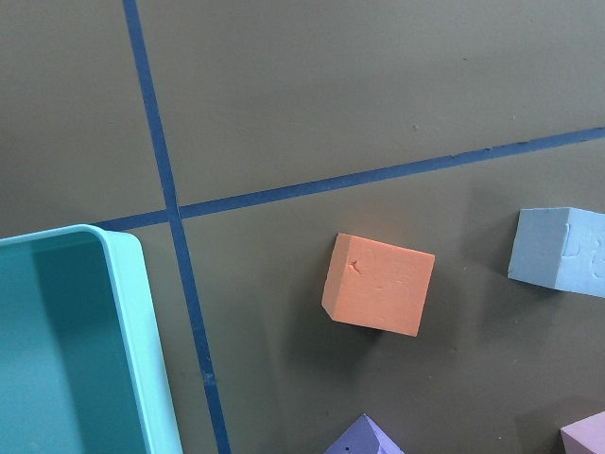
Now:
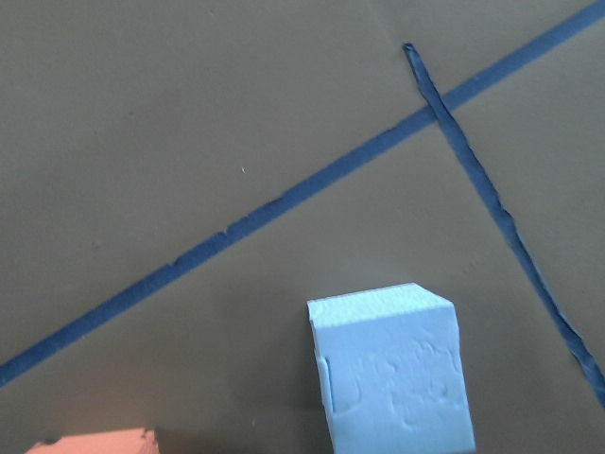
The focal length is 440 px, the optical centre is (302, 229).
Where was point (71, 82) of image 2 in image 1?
[437, 27]
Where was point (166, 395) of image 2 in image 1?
[421, 234]
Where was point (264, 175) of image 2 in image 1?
[523, 125]
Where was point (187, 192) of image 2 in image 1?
[478, 117]
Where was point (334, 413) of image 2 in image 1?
[562, 255]
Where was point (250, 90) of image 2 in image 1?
[533, 73]
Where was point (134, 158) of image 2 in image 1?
[456, 85]
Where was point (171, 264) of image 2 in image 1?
[453, 156]
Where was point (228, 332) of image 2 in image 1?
[470, 209]
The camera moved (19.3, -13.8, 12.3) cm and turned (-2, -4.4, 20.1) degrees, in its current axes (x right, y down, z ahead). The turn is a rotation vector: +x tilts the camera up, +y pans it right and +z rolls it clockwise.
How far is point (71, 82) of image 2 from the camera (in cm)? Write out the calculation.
Match in image 1: (437, 27)
Lens distortion: small
Corrected for the turn = (437, 27) rotated by (2, 4.4, -20.1) degrees = (393, -38)
Parallax in x = 393 − 71 = 322 px
Pixels from centre = 393 − 302 = 91 px
Depth = (focal length × move right − pixels from centre × move ahead) ÷ parallax = (440 × 19.3 − 91 × 12.3) ÷ 322 = (8492 − 1119.3) ÷ 322 = 7372.7 ÷ 322 = 22.9 cm
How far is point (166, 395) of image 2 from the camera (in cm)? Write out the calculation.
Match in image 1: (421, 234)
Lens distortion: small
Corrected for the turn = (421, 234) rotated by (2, 4.4, -20.1) degrees = (449, 171)
Parallax in x = 449 − 166 = 283 px
Pixels from centre = 449 − 302 = 147 px
Depth = (focal length × move right − pixels from centre × move ahead) ÷ parallax = (440 × 19.3 − 147 × 12.3) ÷ 283 = (8492 − 1808.1) ÷ 283 = 6683.9 ÷ 283 = 23.6 cm
